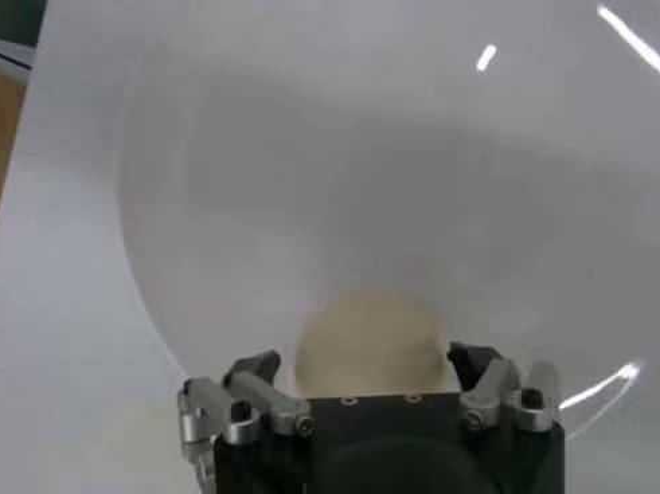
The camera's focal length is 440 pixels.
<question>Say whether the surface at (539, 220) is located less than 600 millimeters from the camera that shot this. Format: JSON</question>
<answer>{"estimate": true}</answer>
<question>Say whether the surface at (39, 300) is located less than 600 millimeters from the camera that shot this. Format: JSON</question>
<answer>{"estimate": true}</answer>
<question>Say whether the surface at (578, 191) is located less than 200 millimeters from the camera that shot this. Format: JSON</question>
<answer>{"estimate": false}</answer>
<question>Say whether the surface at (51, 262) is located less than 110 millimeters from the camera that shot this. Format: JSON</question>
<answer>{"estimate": false}</answer>
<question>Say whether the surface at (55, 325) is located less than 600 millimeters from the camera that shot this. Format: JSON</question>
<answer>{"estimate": true}</answer>
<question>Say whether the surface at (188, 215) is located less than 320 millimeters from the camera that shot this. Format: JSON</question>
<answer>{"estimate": true}</answer>
